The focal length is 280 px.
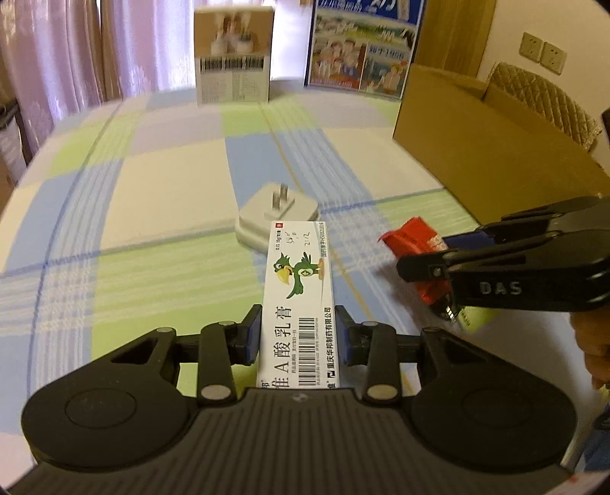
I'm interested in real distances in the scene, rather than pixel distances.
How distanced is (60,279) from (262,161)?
265 mm

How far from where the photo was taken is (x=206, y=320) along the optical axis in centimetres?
19.7

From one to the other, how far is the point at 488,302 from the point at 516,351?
0.510 ft

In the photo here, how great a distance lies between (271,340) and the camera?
130 millimetres

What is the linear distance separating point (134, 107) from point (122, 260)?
398 millimetres

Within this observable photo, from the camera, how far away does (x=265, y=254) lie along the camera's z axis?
0.796 feet

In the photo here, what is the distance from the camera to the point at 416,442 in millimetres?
43

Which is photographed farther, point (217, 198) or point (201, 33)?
point (201, 33)

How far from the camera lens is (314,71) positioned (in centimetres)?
52.0

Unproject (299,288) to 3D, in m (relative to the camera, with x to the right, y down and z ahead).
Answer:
(-0.001, 0.024, 0.152)

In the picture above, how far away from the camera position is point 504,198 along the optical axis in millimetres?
252

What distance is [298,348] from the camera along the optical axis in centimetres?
12.7

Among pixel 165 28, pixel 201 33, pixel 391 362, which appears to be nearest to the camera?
pixel 391 362

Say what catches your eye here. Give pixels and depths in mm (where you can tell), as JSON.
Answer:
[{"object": "white product box", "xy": [233, 53], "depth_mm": 386}, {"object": "brown cardboard container", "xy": [495, 144], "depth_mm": 242}, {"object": "long white ointment box", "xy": [297, 289], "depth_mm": 151}, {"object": "blue milk carton box", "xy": [362, 45], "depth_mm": 468}, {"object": "white plug adapter", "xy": [276, 217]}]

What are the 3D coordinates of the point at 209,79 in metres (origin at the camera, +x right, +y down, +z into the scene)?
(-0.156, -0.282, 0.414)

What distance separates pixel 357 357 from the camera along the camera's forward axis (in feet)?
0.33

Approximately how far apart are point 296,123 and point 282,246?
305mm

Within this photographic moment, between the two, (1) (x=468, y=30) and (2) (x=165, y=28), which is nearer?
(1) (x=468, y=30)
